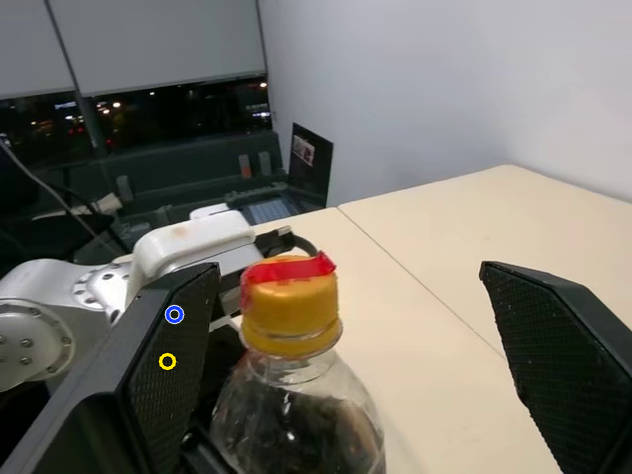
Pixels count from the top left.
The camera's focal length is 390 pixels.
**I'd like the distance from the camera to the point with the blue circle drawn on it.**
3 inches

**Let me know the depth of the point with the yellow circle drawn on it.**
3 inches

